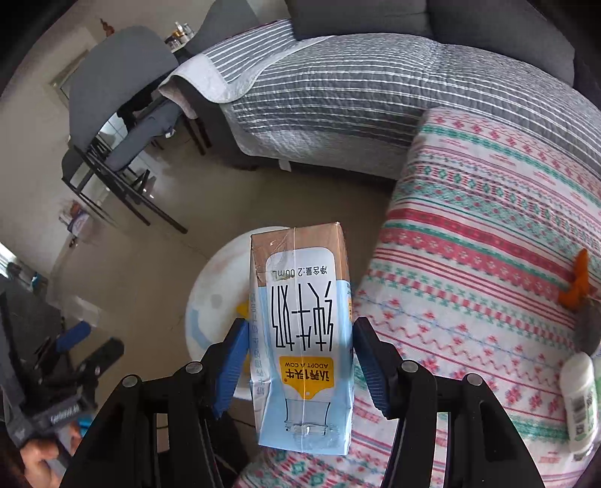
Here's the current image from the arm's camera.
Length of the straight line joining the patterned cloth at [487, 240] and the tiled floor at [123, 278]? No need to be exact.
Roughly 1259 mm.

Length of the straight line joining the white bucket at [209, 300] and the point at [385, 425]? No need to be exact.
Roughly 242 mm.

Length of the straight line joining the point at [177, 332] and the milk carton at [301, 330]? No need to be exact.
Roughly 676 mm.

Length of the straight line joining the point at [343, 98] and the point at [148, 192]? No need to be exact.
Roughly 1390 mm.

